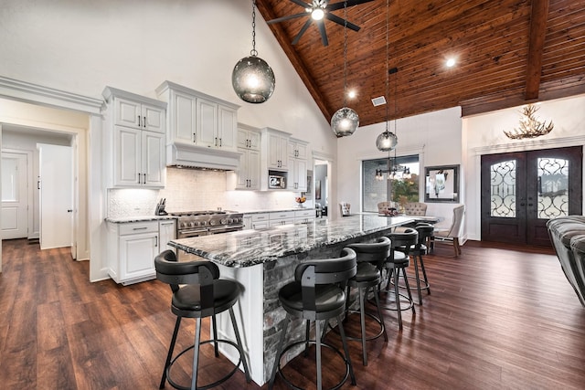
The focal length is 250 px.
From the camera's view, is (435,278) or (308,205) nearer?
(435,278)

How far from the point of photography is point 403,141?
6.86 m

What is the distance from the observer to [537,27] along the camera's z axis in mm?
4094

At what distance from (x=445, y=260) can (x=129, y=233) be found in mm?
5199

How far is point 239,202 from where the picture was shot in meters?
5.27

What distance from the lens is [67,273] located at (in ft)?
12.3

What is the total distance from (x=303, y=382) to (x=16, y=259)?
225 inches

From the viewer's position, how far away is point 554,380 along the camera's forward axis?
1.62m

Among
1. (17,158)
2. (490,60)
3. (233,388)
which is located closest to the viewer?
(233,388)

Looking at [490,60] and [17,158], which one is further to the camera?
[17,158]

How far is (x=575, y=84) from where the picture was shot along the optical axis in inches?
192

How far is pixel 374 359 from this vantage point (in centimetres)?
183

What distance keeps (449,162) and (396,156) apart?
52.7 inches

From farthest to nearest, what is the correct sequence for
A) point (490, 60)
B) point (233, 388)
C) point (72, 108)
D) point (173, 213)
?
point (490, 60) > point (173, 213) > point (72, 108) > point (233, 388)

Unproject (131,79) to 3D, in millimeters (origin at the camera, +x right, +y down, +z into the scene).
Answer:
(-2466, -1760, 3777)

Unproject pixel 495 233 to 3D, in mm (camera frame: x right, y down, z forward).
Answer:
(5182, 978, 6297)

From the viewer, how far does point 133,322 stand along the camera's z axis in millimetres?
2355

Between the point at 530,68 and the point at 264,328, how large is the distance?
21.5 ft

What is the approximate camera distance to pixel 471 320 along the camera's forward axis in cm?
239

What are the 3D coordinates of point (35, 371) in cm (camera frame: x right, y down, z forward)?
(-177, 121, 170)

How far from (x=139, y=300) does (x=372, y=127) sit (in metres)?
6.95

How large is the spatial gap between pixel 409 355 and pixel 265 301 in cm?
121

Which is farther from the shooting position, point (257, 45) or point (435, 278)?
point (257, 45)
